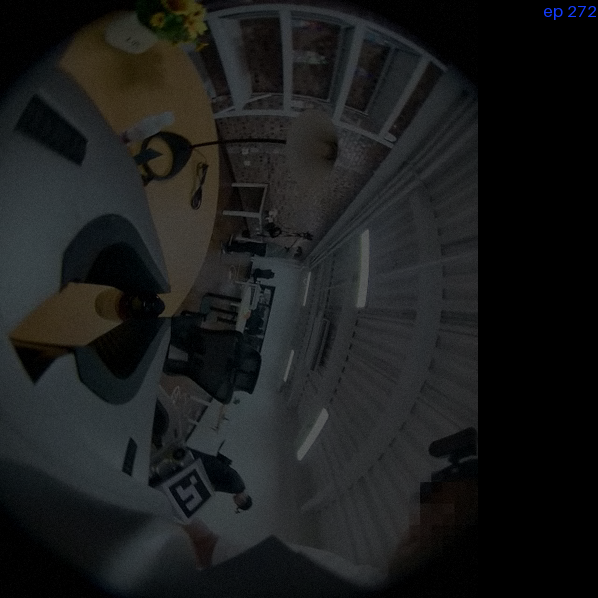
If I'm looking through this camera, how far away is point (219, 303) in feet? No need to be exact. Depth: 11 ft.
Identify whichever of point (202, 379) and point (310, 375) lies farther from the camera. Point (310, 375) is the more distant one.
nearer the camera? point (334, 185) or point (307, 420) Pretty sure it's point (334, 185).
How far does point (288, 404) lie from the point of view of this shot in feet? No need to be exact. Roughly 14 ft.
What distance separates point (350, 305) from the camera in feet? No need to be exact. 8 ft from the camera.
